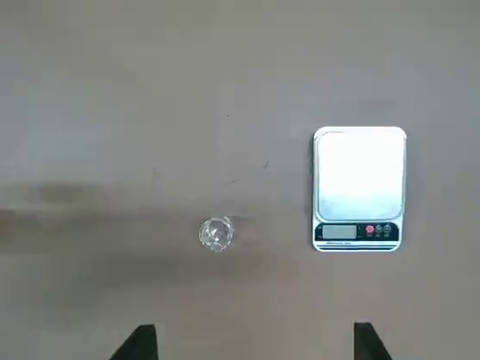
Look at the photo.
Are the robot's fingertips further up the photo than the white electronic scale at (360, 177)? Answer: no
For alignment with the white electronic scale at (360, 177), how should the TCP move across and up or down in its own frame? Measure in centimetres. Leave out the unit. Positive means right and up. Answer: 13.9, 5.9
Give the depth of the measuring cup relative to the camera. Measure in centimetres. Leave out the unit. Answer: 56.9
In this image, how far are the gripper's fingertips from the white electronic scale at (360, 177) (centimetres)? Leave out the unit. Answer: 40.9
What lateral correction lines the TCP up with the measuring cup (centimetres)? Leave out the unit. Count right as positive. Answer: -9.7
